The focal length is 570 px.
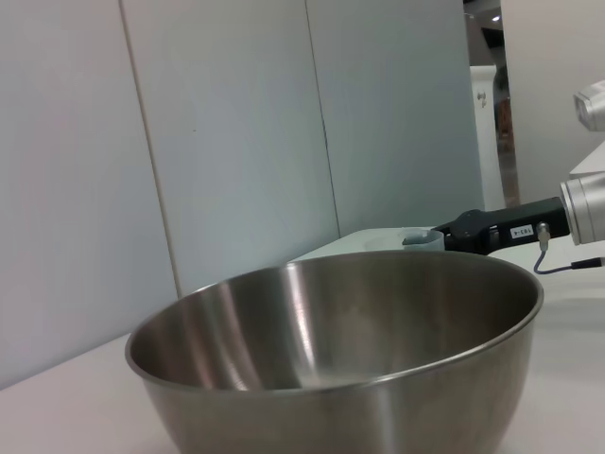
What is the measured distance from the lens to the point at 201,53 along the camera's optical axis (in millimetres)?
754

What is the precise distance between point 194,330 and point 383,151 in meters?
0.794

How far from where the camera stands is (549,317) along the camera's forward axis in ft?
1.617

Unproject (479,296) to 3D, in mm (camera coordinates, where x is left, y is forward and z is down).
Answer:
(-113, 357, 41)

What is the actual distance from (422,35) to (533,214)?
0.799m

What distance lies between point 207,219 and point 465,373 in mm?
550

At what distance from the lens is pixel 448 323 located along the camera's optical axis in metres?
0.376

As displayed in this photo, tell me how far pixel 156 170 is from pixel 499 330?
472 millimetres

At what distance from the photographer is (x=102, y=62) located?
0.634 meters

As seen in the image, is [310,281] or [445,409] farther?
[310,281]

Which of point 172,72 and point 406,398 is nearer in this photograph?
point 406,398

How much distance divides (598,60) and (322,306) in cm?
242.4

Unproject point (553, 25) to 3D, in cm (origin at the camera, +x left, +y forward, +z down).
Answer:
(-109.7, 248.0, -87.4)

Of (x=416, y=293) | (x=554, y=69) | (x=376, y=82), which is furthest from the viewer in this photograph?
(x=554, y=69)

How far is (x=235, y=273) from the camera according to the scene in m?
0.788

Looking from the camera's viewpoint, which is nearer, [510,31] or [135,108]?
[135,108]

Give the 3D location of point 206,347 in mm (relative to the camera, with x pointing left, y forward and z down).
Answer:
(57, 367, 75)

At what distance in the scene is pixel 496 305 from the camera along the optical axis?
339 millimetres

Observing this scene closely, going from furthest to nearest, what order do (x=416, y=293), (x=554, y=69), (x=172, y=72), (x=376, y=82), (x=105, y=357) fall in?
(x=554, y=69) → (x=376, y=82) → (x=172, y=72) → (x=105, y=357) → (x=416, y=293)

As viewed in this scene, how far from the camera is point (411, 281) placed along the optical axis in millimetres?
404

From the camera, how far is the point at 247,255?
806mm

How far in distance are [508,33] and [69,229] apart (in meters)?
2.522

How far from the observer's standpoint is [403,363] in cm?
39.7
